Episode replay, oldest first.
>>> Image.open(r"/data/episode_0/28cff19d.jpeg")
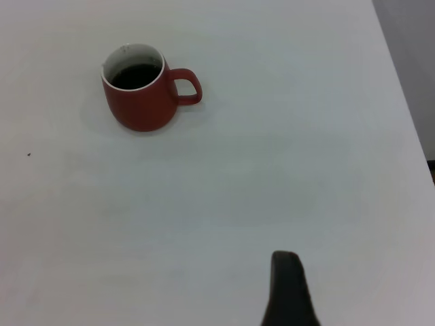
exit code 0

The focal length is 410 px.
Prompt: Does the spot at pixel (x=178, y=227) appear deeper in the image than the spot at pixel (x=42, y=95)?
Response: no

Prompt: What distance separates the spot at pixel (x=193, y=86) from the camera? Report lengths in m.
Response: Around 0.614 metres.

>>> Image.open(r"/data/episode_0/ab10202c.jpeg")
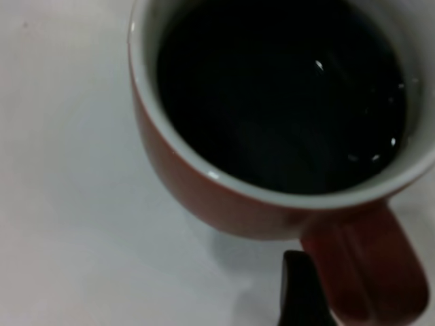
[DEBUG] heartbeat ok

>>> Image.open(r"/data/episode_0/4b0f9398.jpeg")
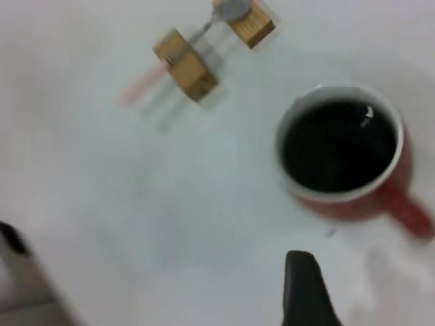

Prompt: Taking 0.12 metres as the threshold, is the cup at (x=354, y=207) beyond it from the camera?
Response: yes

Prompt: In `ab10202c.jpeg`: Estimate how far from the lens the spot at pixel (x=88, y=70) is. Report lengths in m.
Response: Close to 0.195 metres.

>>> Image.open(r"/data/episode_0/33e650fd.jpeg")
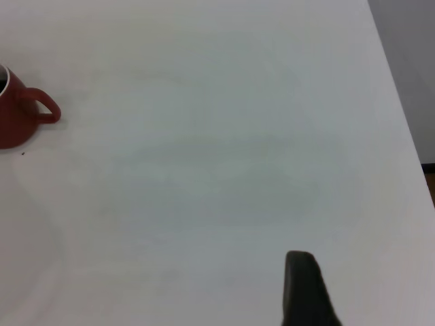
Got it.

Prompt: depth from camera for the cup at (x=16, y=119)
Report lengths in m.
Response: The camera is 0.534 metres from the cup at (x=16, y=119).

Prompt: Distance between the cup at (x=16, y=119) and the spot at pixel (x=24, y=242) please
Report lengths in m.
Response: 0.158 metres

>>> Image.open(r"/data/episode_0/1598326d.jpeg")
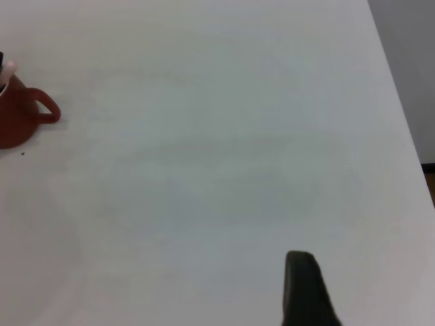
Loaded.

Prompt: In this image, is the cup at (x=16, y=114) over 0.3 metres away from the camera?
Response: yes

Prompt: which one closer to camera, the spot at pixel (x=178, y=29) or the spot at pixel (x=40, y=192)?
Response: The spot at pixel (x=40, y=192) is nearer.

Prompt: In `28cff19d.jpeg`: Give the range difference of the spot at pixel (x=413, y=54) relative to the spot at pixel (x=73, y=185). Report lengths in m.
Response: The spot at pixel (x=413, y=54) is 0.343 metres farther back.

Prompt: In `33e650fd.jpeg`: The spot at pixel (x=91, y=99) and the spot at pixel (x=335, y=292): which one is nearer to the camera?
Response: Closer: the spot at pixel (x=335, y=292)

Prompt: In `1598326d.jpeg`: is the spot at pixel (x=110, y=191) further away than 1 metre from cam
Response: no

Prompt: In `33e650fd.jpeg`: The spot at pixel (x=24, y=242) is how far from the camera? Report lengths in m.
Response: Roughly 0.495 metres.

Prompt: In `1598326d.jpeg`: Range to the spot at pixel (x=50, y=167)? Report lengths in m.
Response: The depth is 0.545 metres.

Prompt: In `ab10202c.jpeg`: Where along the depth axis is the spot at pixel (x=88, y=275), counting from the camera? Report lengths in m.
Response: Its depth is about 0.183 metres.

